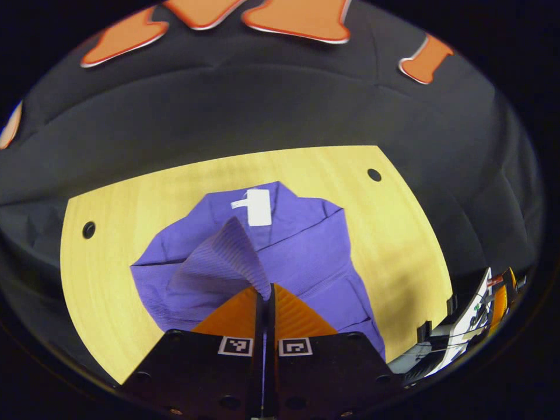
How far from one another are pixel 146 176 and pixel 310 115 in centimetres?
48.4

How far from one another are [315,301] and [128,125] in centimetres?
56.2

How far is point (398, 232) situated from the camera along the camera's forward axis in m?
0.474

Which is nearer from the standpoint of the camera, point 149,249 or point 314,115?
point 149,249

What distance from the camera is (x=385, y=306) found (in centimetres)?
35.8

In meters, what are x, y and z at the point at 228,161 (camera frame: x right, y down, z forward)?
(-0.143, -0.158, 0.496)

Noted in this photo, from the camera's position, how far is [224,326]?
7.5 cm

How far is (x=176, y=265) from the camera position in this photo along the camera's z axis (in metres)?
0.326

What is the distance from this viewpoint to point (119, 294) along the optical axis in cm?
26.0

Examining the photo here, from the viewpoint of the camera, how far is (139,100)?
19.8 cm

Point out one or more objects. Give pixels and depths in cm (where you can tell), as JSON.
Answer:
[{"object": "purple garment", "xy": [298, 251], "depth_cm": 39.1}, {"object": "sleeve", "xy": [226, 260]}, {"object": "light wooden table", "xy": [403, 234], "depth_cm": 47.4}, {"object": "white neck label", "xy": [257, 207], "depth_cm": 42.8}]

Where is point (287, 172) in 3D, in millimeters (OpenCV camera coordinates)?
(21, -118, 507)

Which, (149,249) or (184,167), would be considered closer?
(149,249)

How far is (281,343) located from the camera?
0.062 metres

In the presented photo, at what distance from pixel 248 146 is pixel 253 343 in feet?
1.633

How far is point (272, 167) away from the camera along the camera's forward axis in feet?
1.665

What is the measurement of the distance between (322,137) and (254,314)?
559 millimetres

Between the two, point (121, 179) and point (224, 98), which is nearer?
point (224, 98)
